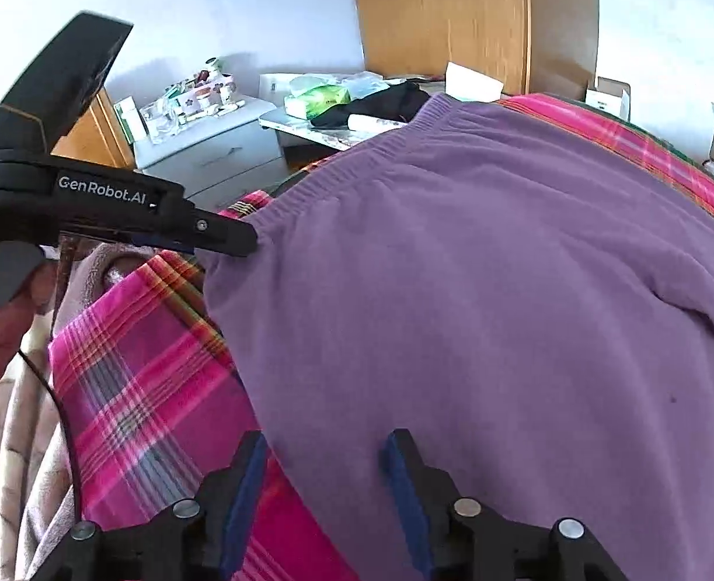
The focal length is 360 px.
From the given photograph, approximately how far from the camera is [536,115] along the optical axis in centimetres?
36.2

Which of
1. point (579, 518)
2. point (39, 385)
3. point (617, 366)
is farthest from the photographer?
point (39, 385)

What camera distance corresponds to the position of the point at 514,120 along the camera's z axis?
11.55 inches

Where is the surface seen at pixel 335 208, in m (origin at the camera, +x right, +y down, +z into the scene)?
(-0.012, -0.050, 0.213)

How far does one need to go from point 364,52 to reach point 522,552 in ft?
5.802

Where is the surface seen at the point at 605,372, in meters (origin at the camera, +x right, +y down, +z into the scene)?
(0.106, 0.030, 0.122)

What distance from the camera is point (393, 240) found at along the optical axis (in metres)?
0.186

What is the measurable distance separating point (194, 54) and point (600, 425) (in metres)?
1.487

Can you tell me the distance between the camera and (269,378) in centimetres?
14.1

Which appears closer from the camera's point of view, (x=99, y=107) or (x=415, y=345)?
(x=415, y=345)

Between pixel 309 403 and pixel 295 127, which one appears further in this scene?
pixel 295 127

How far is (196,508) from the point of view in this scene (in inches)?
2.53

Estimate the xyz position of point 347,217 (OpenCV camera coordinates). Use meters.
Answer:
(-0.005, -0.042, 0.205)

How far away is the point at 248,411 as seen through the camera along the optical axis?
0.457ft

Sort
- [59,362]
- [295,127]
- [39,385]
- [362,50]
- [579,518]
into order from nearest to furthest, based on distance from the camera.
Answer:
[579,518]
[59,362]
[39,385]
[295,127]
[362,50]

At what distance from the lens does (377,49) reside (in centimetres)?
130.3

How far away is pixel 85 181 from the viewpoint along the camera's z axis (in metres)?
0.092

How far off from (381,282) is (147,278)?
15.7 cm

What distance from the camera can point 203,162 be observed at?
86.7 centimetres

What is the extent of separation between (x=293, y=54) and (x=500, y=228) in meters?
1.472

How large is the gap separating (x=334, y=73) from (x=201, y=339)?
1591mm

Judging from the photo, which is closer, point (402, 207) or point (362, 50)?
point (402, 207)

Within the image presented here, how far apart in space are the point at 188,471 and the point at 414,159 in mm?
239
